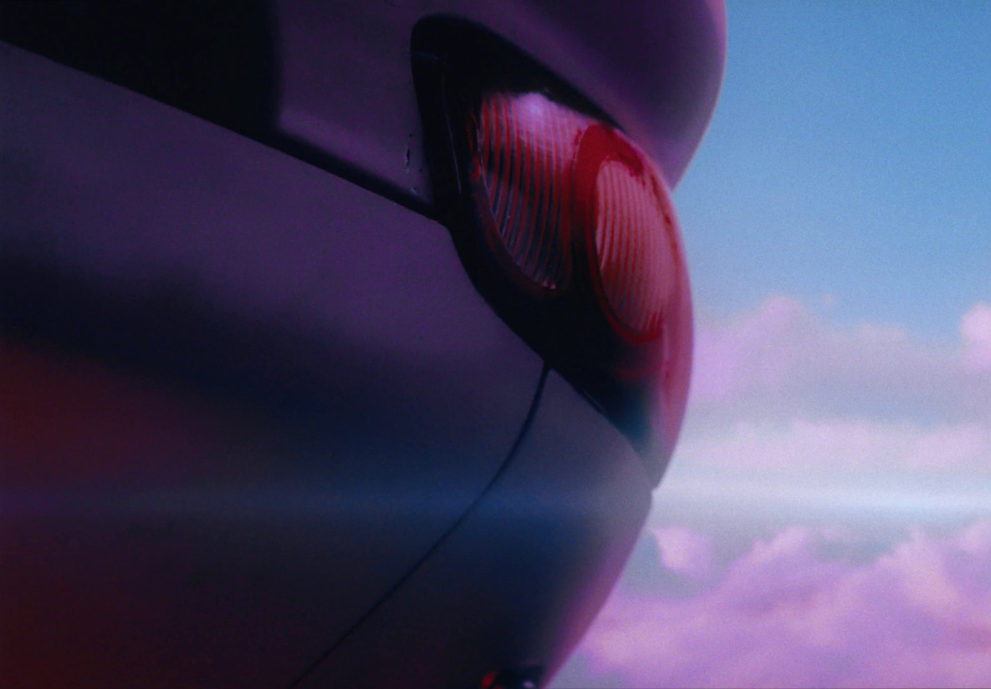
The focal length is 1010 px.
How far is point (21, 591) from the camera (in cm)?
61.0
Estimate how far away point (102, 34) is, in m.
0.622
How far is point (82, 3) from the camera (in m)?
0.619
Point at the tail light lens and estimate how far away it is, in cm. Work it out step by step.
Pixel: (560, 229)
Edges: (441, 23), (675, 439)
Size in pixels = sqrt((675 - 441)^2 + (439 - 23)^2) = 477 px
Real size ≈ 37.0 cm
Depth = focal length * real size / size in pixels = 1010 * 37.0 / 477 = 78.3 cm
